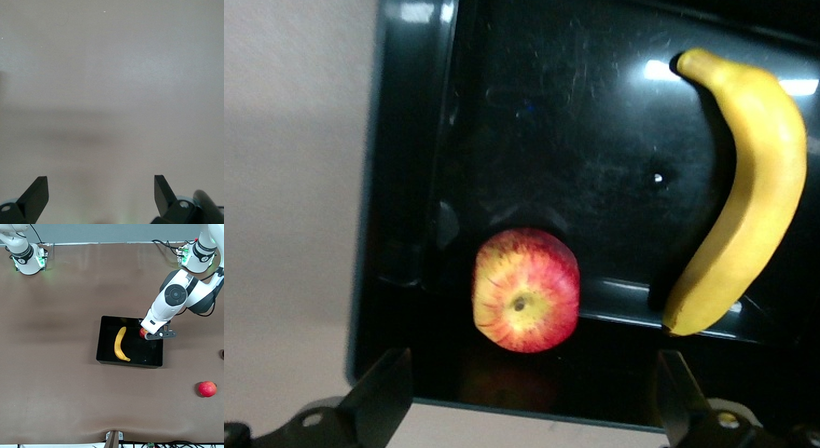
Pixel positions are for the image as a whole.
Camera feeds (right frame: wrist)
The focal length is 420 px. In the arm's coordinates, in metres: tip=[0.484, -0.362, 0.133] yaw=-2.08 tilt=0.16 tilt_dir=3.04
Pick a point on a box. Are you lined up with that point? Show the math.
Box: pixel (568, 114)
Where the gripper would land: (533, 296)
Gap right in the image: about 0.027 m
Gap up in the image: about 0.097 m
Image right, in the arm's axes = (cos(yaw), sin(yaw)) = (cos(-2.08), sin(-2.08)) = (-0.487, -0.873)
Image up, in the arm's axes = (-sin(yaw), cos(yaw)) = (0.873, -0.487)
Move = gap right * image right + gap up * image up = 0.027 * (-0.487, -0.873) + 0.097 * (0.873, -0.487) = (0.072, -0.071) m
New position = tip + move = (0.484, -0.362) + (0.072, -0.071) = (0.556, -0.433) m
Distance to move = sqrt(0.072^2 + (-0.071)^2) = 0.101 m
Lined up (within 0.02 m)? 0.101 >= 0.02, so no
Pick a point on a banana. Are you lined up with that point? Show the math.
Banana: pixel (747, 187)
Where the gripper would land: (533, 296)
Gap right in the image: about 0.137 m
Gap up in the image: about 0.050 m
Image right, in the arm's axes = (cos(yaw), sin(yaw)) = (cos(-2.08), sin(-2.08)) = (-0.487, -0.873)
Image up, in the arm's axes = (-sin(yaw), cos(yaw)) = (0.873, -0.487)
Move = gap right * image right + gap up * image up = 0.137 * (-0.487, -0.873) + 0.050 * (0.873, -0.487) = (-0.023, -0.144) m
New position = tip + move = (0.484, -0.362) + (-0.023, -0.144) = (0.461, -0.506) m
Distance to move = sqrt((-0.023)^2 + (-0.144)^2) = 0.146 m
Lined up (within 0.02 m)? 0.146 >= 0.02, so no
